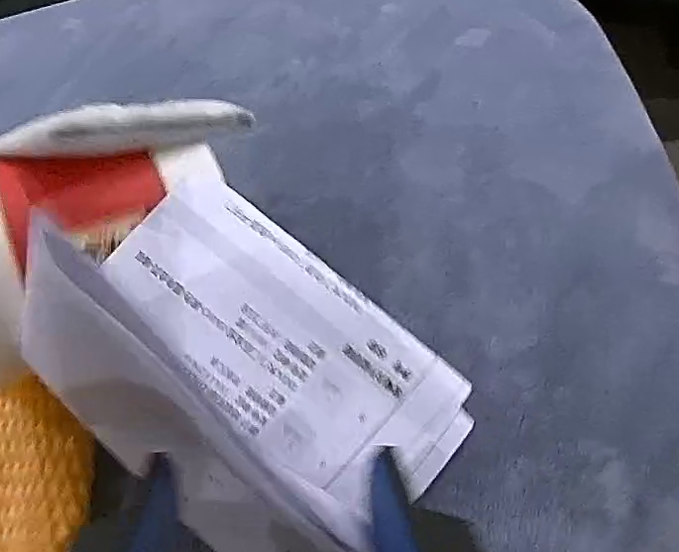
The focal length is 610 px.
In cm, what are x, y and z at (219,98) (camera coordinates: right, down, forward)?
(-5.6, -8.6, 28.5)

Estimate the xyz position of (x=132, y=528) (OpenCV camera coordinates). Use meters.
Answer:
(-0.032, 0.039, 0.086)

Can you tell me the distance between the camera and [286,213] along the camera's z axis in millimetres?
237

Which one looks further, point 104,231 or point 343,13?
point 343,13

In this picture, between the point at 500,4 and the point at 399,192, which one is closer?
the point at 399,192

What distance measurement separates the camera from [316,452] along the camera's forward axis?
0.12 metres

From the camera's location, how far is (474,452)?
0.18 meters

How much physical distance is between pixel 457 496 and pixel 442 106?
169 mm

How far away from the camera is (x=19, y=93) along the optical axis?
0.31m

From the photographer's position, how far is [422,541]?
88 mm

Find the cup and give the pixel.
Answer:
[33, 218]

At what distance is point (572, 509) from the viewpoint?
0.16 m

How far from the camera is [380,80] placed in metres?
0.28

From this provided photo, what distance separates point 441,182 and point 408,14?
5.00 inches

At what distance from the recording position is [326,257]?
223 millimetres

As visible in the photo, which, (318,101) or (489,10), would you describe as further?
(489,10)

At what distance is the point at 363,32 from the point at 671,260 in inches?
7.46

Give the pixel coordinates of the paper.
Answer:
(261,337)

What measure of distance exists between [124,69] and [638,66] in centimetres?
93.7
